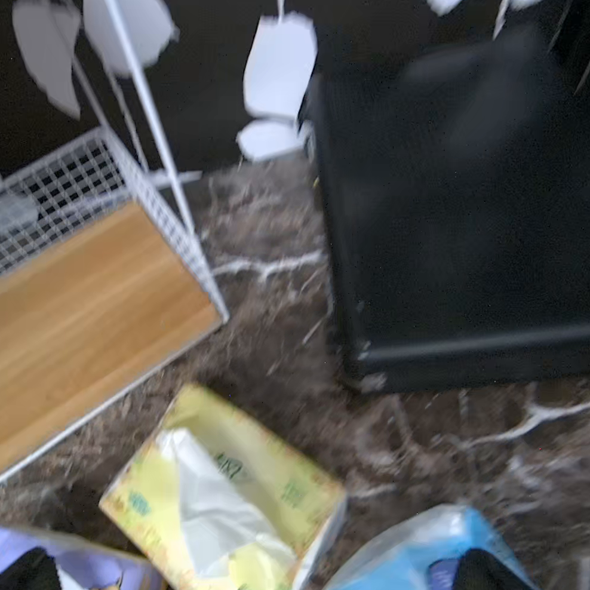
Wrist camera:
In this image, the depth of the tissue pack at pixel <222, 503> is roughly 22 cm.
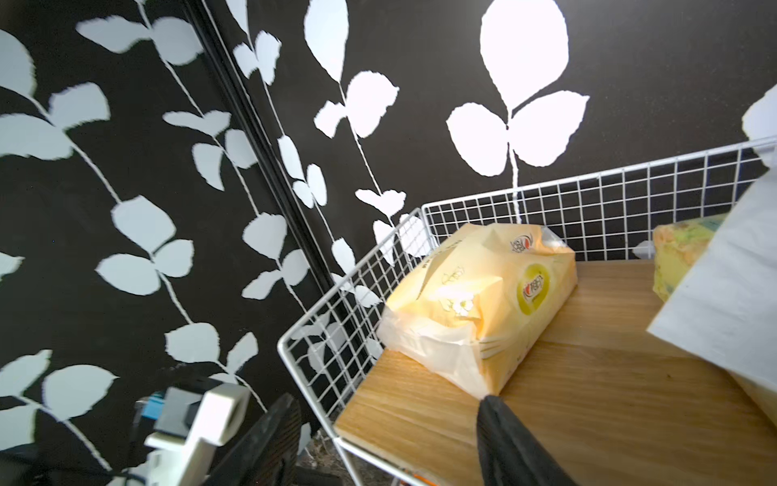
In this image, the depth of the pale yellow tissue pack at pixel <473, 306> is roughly 16 cm.
